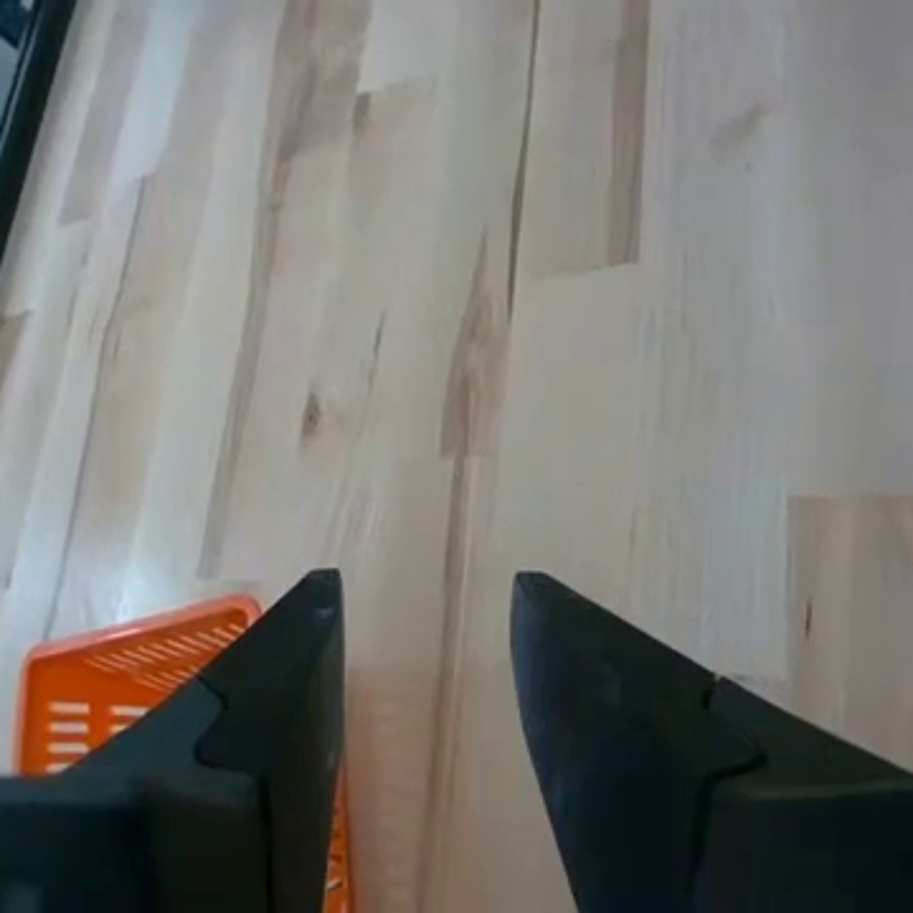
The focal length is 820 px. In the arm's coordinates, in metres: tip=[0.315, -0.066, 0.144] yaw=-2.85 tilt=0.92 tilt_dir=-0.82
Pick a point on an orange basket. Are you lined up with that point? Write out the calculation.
Orange basket: at (97, 675)
Where the gripper would land if lowered vertically: (660, 729)
Gap right in the picture ≈ -0.192 m
Gap up in the picture ≈ 0.029 m
Picture right, in the arm's axes = (cos(yaw), sin(yaw)) = (cos(-2.85), sin(-2.85)) = (-0.958, -0.287)
Picture up, in the arm's axes = (-sin(yaw), cos(yaw)) = (0.287, -0.958)
Move = gap right * picture right + gap up * picture up = -0.192 * (-0.958, -0.287) + 0.029 * (0.287, -0.958) = (0.192, 0.027) m
New position = tip + move = (0.315, -0.066) + (0.192, 0.027) = (0.507, -0.039) m
Length of the move = sqrt(0.192^2 + 0.027^2) = 0.194 m
Lined up (within 0.02 m)? 0.194 >= 0.02, so no
